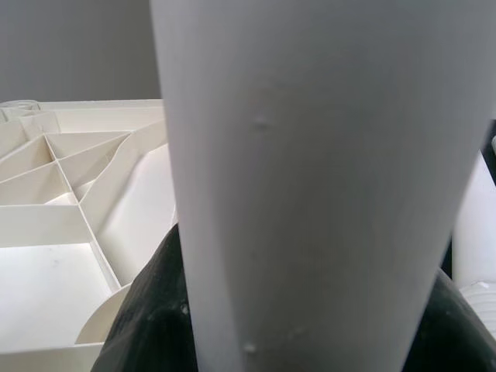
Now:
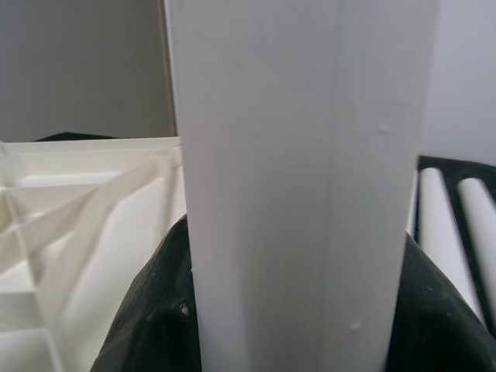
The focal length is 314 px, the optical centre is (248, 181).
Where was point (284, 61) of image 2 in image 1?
out of view
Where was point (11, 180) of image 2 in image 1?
[46, 129]
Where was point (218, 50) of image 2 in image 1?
out of view
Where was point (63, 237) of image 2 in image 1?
[99, 172]
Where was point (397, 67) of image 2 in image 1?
out of view
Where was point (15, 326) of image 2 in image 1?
[64, 237]
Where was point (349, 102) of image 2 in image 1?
out of view
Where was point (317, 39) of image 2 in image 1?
out of view
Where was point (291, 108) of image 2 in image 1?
out of view
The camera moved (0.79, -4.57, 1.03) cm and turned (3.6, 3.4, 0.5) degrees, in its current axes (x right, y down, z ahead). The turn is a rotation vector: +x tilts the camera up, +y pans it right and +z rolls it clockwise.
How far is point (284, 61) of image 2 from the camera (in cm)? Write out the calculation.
Same point in image 1: out of view, so can't triangulate
Depth by eye ≈ 5.3 cm
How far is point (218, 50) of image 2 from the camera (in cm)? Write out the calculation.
Same point in image 1: out of view, so can't triangulate
Depth by eye ≈ 5.3 cm
